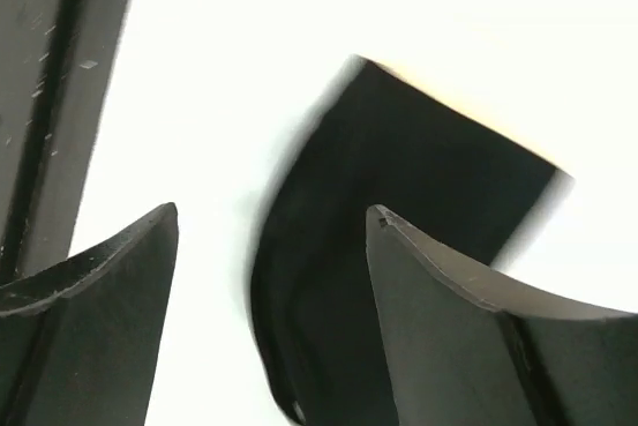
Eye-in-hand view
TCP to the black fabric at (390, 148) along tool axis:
0.085 m
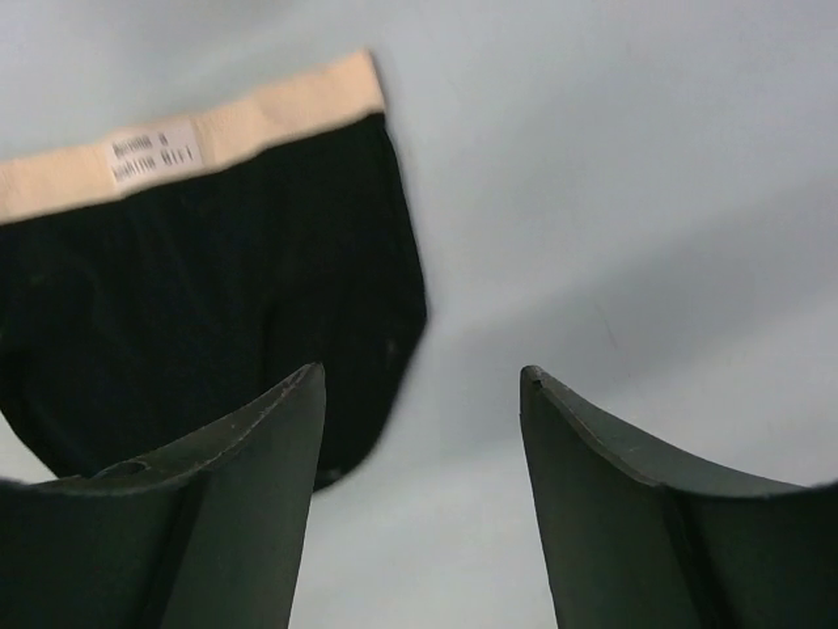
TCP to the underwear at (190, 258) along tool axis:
0.139 m
